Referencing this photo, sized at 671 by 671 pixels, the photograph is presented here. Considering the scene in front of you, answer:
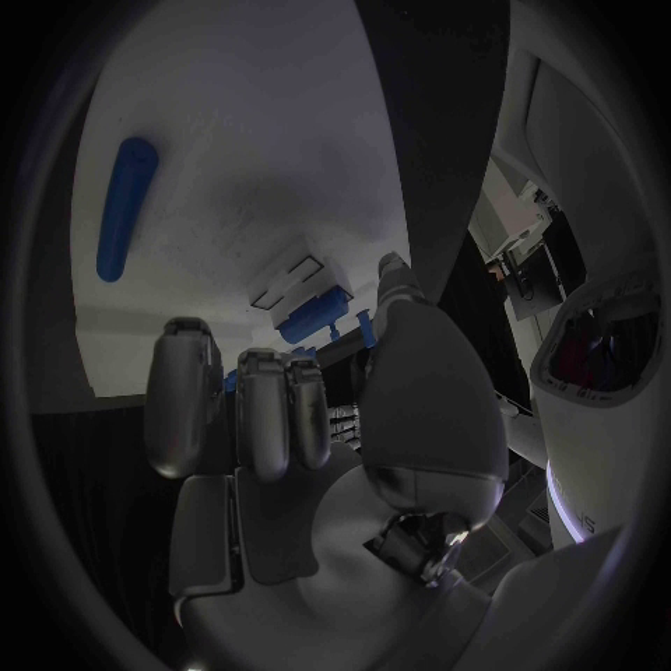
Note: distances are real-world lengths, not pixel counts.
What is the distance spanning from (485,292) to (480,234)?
356mm

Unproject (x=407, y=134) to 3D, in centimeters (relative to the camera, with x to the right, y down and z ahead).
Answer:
(3.9, -8.2, 7.1)

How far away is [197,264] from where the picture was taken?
3.52 inches

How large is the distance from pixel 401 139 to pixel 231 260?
0.361 feet

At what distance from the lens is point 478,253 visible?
1048mm

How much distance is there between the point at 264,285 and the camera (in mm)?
122

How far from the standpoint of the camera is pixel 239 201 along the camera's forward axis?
73 mm

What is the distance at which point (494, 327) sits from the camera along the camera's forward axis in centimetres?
98.5

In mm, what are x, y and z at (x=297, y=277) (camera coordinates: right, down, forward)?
(-23, -31, 125)

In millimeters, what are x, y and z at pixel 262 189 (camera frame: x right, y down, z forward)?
(-31, -53, 72)

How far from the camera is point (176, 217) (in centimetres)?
6.0

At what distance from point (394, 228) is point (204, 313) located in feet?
0.533

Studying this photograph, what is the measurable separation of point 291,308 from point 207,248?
79mm

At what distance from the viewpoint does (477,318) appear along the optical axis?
3.395 feet

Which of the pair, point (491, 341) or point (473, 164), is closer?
point (473, 164)

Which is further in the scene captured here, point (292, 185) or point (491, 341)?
point (491, 341)

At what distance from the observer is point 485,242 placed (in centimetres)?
102.0

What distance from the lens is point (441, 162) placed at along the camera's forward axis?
0.092 m

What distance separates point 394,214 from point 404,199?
0.49 inches

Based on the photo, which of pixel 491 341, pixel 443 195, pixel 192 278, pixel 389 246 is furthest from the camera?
pixel 491 341

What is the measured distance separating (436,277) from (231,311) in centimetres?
33.0

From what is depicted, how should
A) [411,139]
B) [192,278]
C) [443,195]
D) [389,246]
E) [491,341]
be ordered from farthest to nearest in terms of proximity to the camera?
[491,341] → [389,246] → [443,195] → [192,278] → [411,139]
